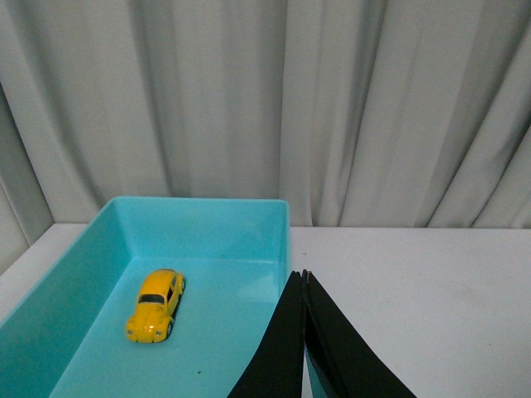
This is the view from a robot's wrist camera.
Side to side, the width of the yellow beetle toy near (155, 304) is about 4.4 centimetres.
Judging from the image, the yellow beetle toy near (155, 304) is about 8.9 centimetres long.
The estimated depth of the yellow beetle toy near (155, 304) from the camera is 37.8 centimetres.
